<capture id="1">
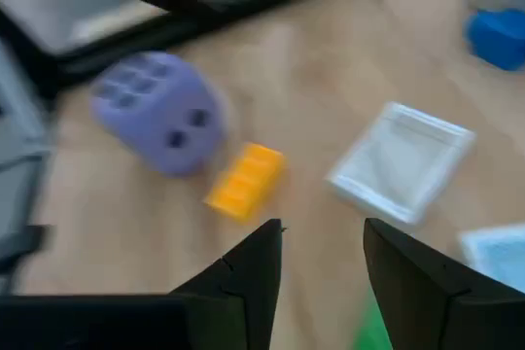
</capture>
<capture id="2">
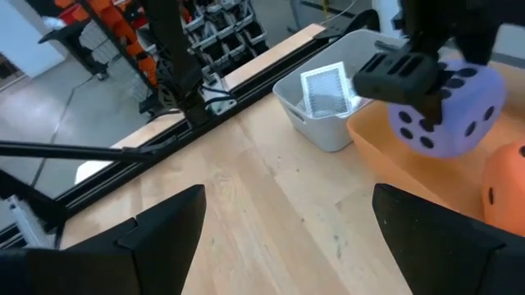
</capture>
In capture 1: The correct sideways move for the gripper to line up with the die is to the left.
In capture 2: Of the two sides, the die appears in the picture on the right.
